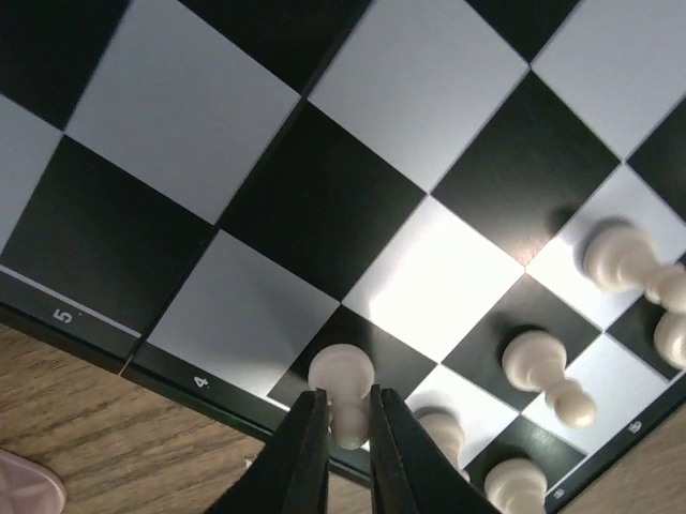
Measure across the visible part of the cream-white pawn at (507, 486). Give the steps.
True size: about 1.7 cm
Edges: (485, 486), (547, 486)
Size in pixels = 547 - 485 = 62 px
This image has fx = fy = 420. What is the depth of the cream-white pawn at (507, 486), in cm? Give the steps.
Depth = focal length * true size / size in pixels = 420 * 1.7 / 62 = 11.5 cm
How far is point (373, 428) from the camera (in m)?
0.084
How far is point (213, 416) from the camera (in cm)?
10.6
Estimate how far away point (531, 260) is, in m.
0.099
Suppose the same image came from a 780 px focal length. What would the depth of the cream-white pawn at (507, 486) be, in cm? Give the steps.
Depth = focal length * true size / size in pixels = 780 * 1.7 / 62 = 21.4 cm
